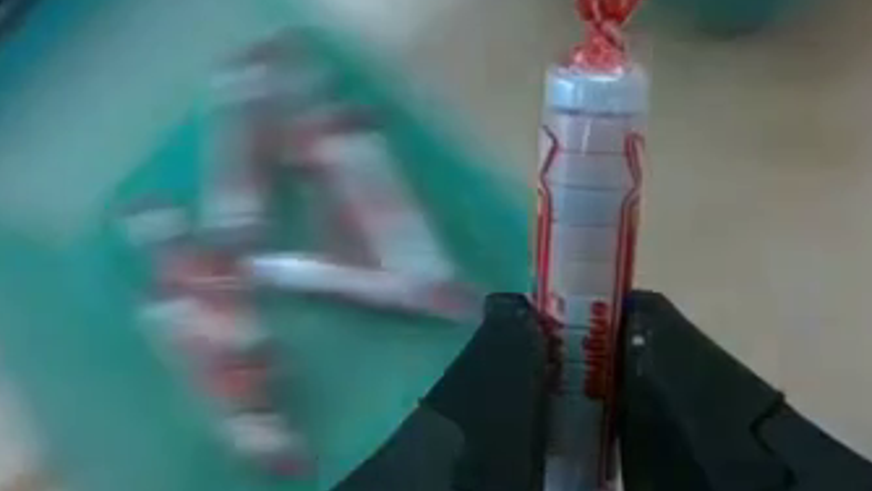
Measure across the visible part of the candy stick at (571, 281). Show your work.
Physical size ≈ 1.1 cm
Edges: (536, 279), (629, 285)
Apparent size = √((629 − 536)² + (285 − 279)²) = 93 px
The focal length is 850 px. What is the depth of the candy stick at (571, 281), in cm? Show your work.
Distance from the camera = focal length × physical size / apparent size = 850 × 1.1 / 93 = 10.1 cm
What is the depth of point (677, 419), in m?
0.074
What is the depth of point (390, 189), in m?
0.272
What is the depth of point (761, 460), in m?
0.064
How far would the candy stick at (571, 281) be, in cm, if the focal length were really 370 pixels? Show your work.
Distance from the camera = focal length × physical size / apparent size = 370 × 1.1 / 93 = 4.4 cm
